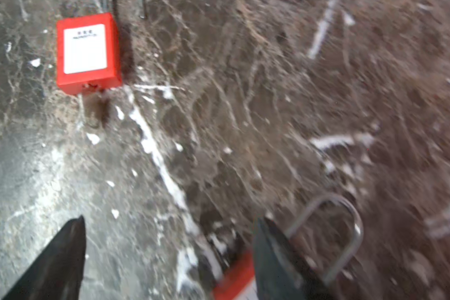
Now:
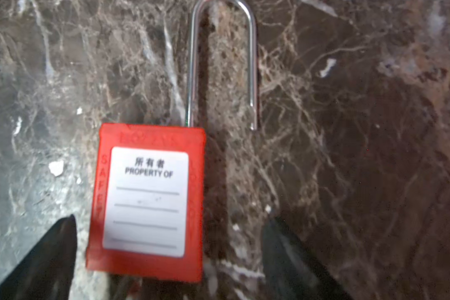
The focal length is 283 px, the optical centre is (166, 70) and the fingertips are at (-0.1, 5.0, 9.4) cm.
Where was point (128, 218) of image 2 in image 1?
[76, 59]
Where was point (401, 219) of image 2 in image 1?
[222, 44]
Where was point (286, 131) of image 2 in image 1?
[162, 16]
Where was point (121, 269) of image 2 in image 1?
[76, 82]
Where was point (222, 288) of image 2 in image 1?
[136, 97]
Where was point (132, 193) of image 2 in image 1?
[77, 48]
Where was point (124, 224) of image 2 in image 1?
[74, 62]
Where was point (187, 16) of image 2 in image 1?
out of view
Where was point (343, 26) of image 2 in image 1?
out of view
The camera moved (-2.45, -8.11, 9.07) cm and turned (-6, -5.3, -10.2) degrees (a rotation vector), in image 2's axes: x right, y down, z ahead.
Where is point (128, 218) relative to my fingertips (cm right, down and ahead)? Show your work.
In image 1: (76, 59)
Lens distortion: small
Corrected for the turn = (76, 59) rotated by (6, 5.3, 10.2) degrees = (109, 17)
Disparity in y = 17 - 218 = -201 px
Pixels from centre = 17 - 70 = -53 px
Depth = (focal length * move down - pixels from centre * move ahead) / disparity = (283 * (-8.11) - (-53) * 9.07) / (-201) = (-2295.13 - (-480.71)) / (-201) = -1814.42 / (-201) = 9.0 cm
Right of the camera ~ -1.2 cm
Down from the camera ~ 4.4 cm
Offset = (right, down, depth) - fingertips = (-1.2, 4.4, 9.0) - (-0.1, 5.0, 9.4) = (-1.1, -0.6, -0.4) cm
Is that point where the fingertips would close? yes
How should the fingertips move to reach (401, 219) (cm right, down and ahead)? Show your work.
In image 1: (222, 44)
Lens distortion: small
Corrected for the turn = (222, 44) rotated by (6, 5.3, 10.2) degrees = (257, 26)
Disparity in y = 26 - 219 = -193 px
Pixels from centre = 26 - 70 = -44 px
Depth = (focal length * move down - pixels from centre * move ahead) / disparity = (283 * (-8.11) - (-44) * 9.07) / (-193) = (-2295.13 - (-399.08)) / (-193) = -1896.05 / (-193) = 9.8 cm
Right of the camera ~ 8.2 cm
Down from the camera ~ 4.9 cm
Offset = (right, down, depth) - fingertips = (8.2, 4.9, 9.8) - (-0.1, 5.0, 9.4) = (8.3, -0.1, 0.4) cm
Is that point where the fingertips would close? no
